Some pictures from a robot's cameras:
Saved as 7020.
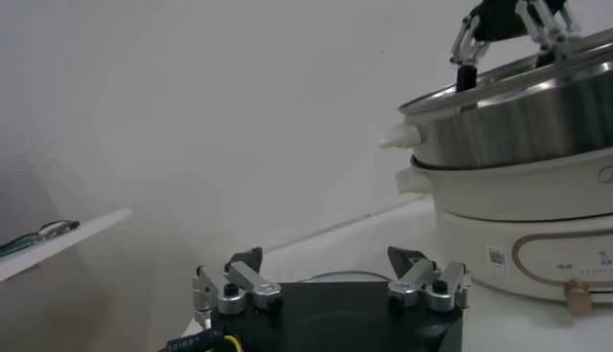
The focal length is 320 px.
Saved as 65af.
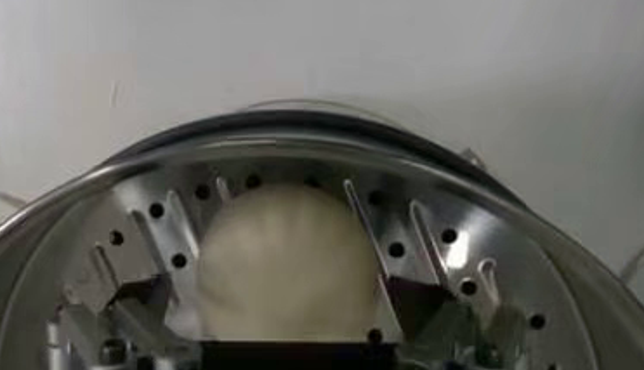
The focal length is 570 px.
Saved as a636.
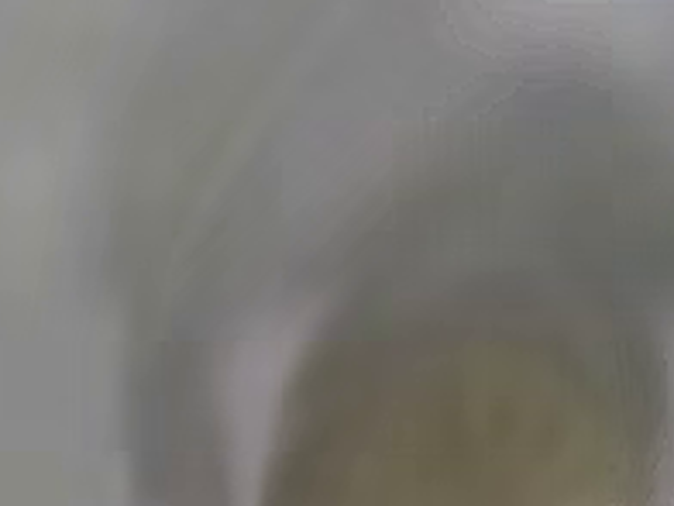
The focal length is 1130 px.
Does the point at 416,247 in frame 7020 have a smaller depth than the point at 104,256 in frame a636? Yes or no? No
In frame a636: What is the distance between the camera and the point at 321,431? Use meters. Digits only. 0.249
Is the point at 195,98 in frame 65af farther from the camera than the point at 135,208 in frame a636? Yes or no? Yes
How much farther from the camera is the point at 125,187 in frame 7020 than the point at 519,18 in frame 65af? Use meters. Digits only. 0.320
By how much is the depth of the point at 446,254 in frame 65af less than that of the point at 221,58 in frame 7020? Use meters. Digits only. 0.386
